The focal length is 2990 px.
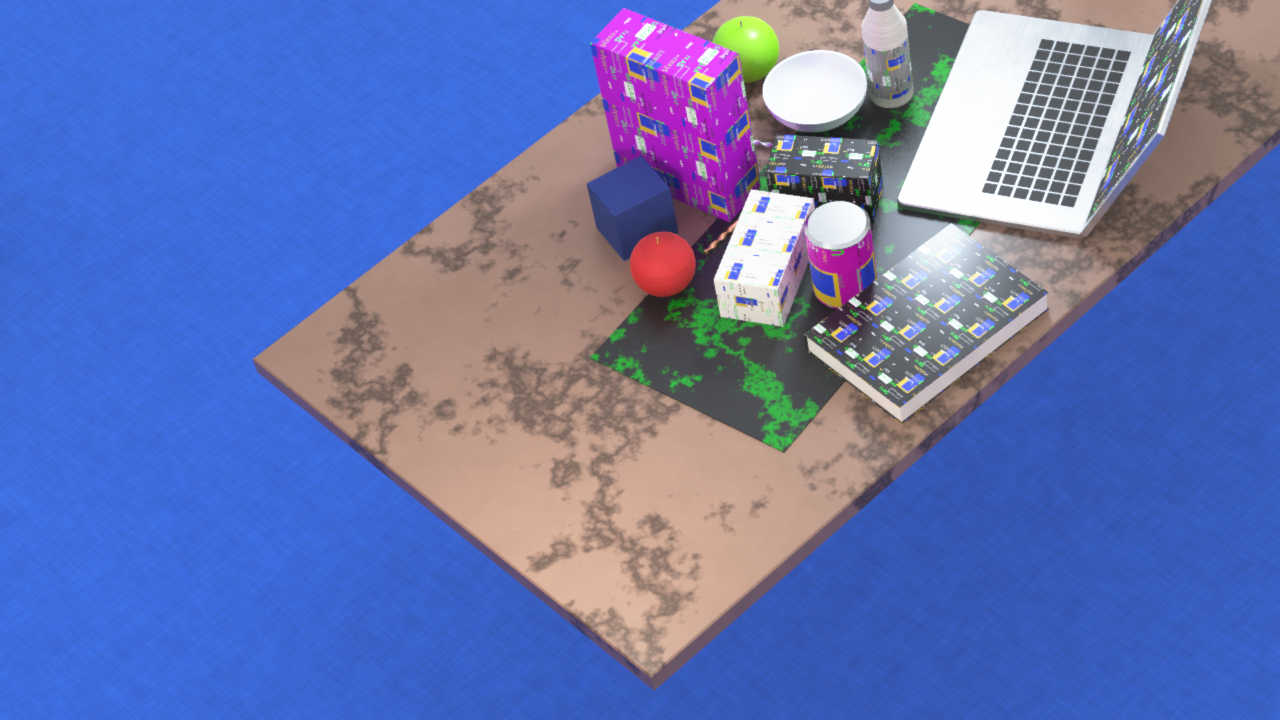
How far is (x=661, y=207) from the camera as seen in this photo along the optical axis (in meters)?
3.503

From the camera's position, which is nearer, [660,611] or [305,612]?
[660,611]

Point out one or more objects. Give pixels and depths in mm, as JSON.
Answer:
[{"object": "book", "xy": [926, 322], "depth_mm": 3360}]

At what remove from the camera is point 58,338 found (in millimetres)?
4763

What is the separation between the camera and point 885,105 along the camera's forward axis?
3.627 meters

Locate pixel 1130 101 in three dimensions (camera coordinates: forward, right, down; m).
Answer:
(3.546, 0.581, -0.306)

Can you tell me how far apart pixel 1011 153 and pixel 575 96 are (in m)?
1.532

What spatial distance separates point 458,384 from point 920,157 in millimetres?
614

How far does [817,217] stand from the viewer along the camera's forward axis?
337.7 centimetres

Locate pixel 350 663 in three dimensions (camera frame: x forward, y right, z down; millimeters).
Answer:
(4262, -412, 432)

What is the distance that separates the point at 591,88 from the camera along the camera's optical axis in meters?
4.959

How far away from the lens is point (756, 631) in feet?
13.766

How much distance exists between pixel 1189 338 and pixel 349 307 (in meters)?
1.453

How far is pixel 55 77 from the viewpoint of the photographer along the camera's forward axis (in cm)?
517.1

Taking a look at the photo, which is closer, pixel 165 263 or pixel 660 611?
pixel 660 611

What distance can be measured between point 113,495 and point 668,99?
1462mm

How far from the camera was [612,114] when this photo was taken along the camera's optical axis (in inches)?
139.15

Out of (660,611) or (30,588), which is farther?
(30,588)
